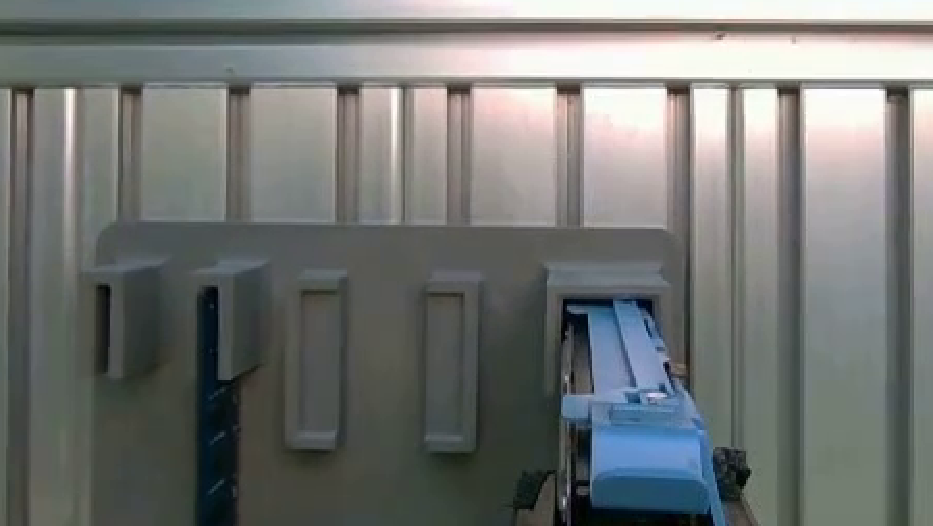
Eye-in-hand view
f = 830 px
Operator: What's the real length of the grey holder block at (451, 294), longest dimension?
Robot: 60 millimetres.
